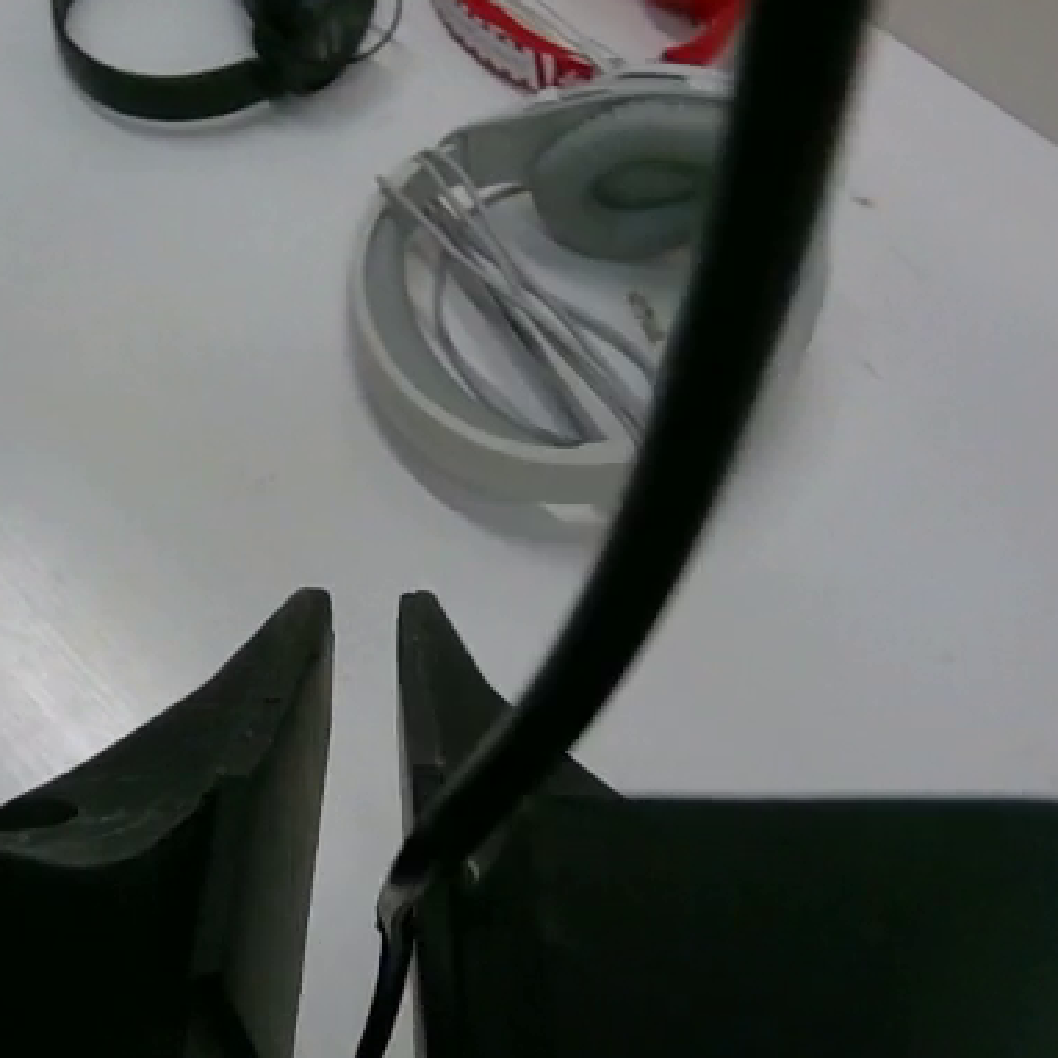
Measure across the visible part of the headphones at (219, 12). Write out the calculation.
Real size ≈ 17.2 cm
Opposite edges: (55, 25), (375, 1)
Size in pixels = √((375 - 55)² + (25 - 1)²) = 321 px
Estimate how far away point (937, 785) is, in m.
0.429
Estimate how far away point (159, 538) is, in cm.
43.5
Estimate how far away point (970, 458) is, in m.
0.514
